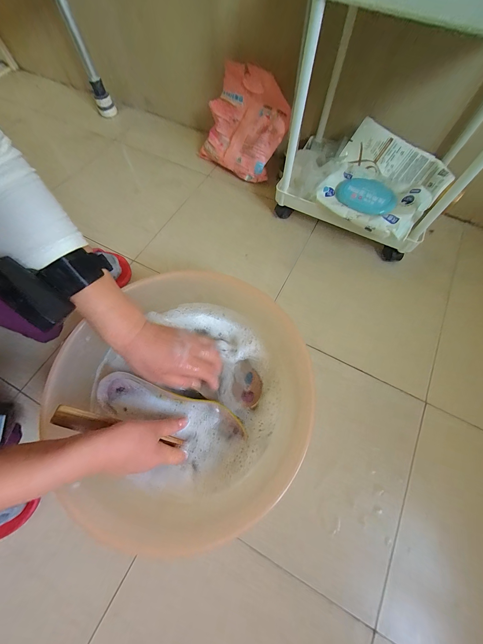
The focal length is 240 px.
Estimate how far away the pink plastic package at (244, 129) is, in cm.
56.3
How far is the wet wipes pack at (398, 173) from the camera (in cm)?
44.6
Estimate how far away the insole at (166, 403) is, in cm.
33.9
